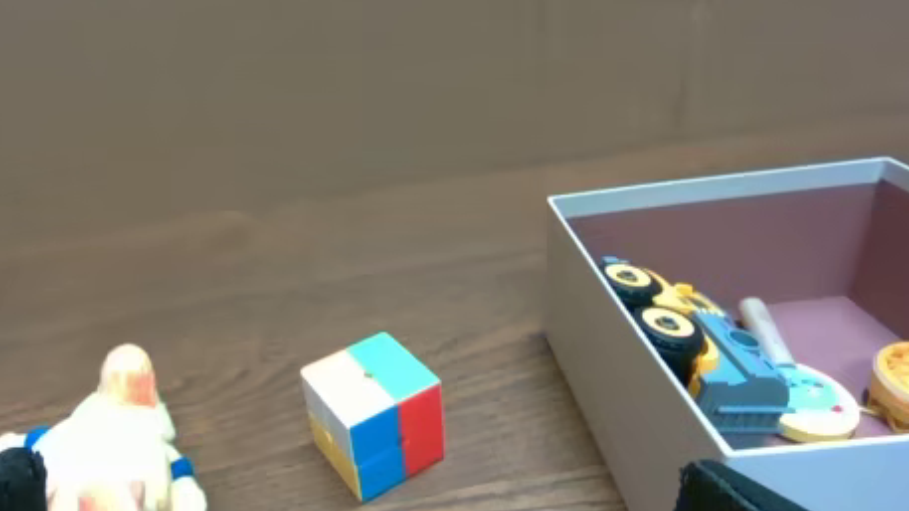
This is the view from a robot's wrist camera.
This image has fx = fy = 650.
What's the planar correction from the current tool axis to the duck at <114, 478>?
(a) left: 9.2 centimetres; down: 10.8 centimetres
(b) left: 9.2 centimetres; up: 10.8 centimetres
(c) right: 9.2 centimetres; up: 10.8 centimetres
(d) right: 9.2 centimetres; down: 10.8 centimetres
a
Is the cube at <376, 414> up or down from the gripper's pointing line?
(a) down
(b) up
a
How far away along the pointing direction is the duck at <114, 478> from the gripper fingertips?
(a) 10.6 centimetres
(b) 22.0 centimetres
a
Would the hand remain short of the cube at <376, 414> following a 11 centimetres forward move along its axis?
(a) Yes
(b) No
a
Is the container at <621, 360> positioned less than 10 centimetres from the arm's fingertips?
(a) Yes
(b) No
b
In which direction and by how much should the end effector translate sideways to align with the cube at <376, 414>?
Right: 0.6 centimetres
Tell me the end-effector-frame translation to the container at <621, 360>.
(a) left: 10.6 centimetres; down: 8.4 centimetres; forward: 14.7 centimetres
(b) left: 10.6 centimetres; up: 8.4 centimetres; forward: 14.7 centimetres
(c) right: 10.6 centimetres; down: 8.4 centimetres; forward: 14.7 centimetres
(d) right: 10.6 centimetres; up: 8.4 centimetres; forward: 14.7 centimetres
c
